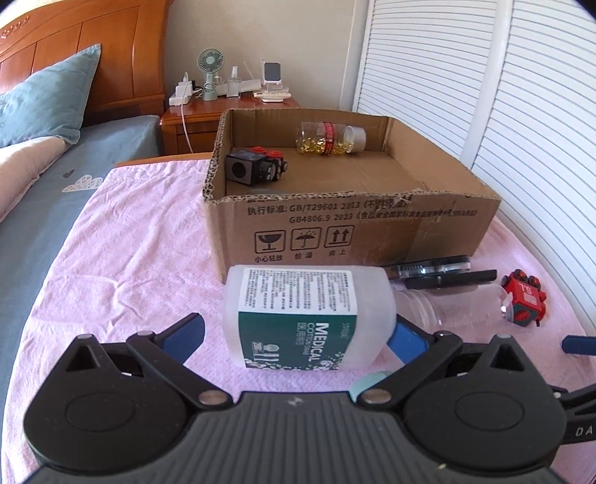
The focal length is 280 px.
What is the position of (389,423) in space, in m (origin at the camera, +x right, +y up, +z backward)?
(0.021, -0.038, -0.050)

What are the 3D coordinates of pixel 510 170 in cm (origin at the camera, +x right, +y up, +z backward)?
(46.9, 17.3, -45.0)

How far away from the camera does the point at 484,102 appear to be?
46.9 centimetres

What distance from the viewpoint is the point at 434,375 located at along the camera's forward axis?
0.229 feet

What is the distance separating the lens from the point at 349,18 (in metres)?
0.922

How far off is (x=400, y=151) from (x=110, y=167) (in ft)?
2.039

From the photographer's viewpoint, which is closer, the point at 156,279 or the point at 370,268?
the point at 370,268

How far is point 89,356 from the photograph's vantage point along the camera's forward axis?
0.235 feet

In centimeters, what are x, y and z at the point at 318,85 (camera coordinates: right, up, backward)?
(11.3, 77.6, -114.2)

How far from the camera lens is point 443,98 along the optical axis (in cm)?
63.8

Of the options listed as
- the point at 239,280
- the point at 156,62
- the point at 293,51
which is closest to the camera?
the point at 239,280

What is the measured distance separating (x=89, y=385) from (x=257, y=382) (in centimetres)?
11.7

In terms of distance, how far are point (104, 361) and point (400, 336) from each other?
12.1cm

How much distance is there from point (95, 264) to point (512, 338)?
0.298m

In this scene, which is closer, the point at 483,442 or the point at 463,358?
the point at 483,442

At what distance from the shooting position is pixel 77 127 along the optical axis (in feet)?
2.030

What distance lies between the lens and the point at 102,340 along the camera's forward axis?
0.158 meters

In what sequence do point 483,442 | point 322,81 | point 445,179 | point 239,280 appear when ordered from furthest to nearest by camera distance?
1. point 322,81
2. point 445,179
3. point 239,280
4. point 483,442

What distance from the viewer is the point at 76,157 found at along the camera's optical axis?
565 mm

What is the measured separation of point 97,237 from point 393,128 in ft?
1.397

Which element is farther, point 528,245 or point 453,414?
point 528,245

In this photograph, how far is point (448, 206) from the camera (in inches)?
7.63

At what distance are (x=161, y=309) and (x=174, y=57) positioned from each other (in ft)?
3.807
